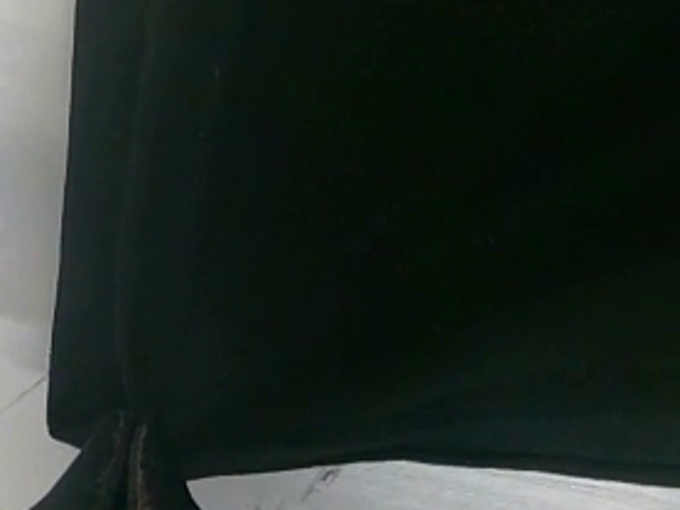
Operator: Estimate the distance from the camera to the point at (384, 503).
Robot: 19 cm
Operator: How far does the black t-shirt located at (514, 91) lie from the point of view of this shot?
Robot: 15 cm
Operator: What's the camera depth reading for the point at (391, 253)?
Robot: 16 cm
